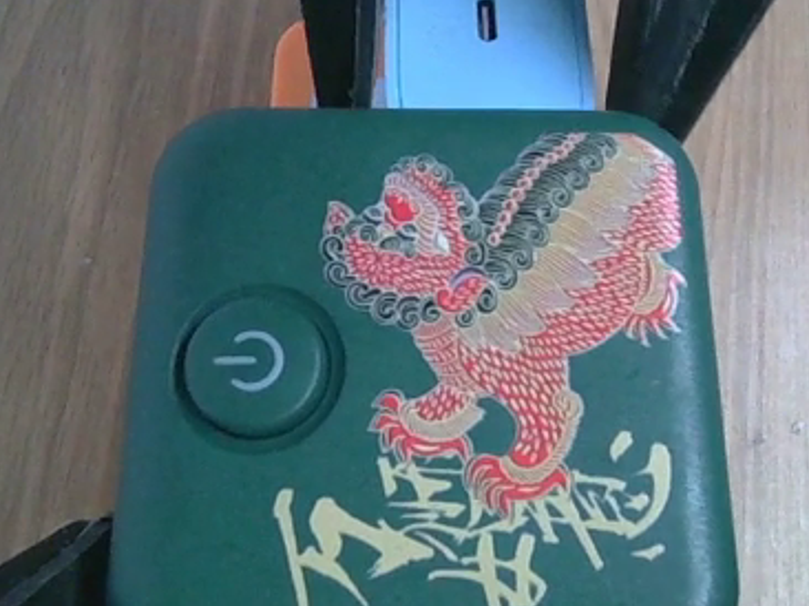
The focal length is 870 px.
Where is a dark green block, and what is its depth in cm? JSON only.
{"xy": [297, 562], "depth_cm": 7.3}
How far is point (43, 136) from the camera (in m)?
0.185
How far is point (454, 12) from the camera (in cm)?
11.7
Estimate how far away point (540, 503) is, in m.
0.076
